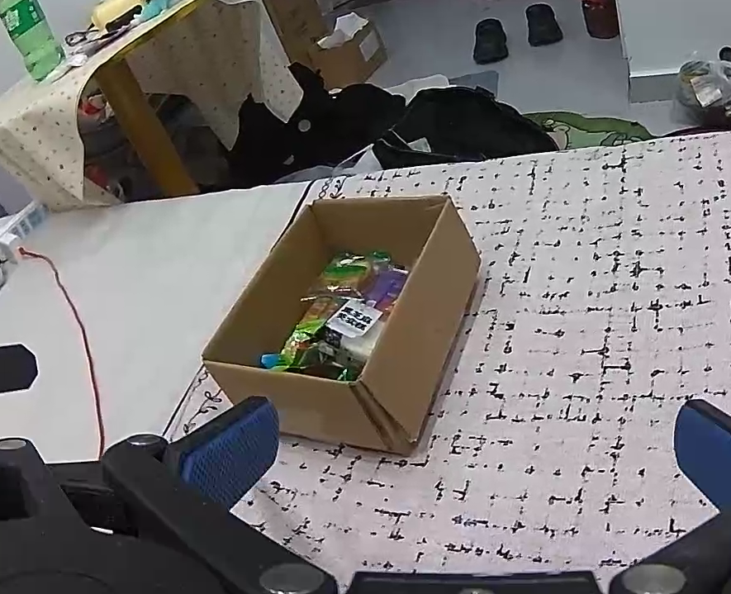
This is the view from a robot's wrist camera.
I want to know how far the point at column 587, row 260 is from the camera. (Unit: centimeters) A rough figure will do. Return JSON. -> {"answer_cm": 53}
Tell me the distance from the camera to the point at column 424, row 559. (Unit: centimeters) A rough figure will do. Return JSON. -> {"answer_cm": 39}
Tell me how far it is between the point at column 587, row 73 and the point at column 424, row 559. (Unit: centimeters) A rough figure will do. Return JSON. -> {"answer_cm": 162}
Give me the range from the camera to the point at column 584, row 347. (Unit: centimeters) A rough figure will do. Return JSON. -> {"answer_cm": 47}
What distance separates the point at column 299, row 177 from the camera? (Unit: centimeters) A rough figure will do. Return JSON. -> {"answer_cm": 164}
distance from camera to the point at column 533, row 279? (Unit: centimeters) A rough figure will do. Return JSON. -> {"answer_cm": 54}
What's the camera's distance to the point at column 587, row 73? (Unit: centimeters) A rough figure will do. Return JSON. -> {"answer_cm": 164}
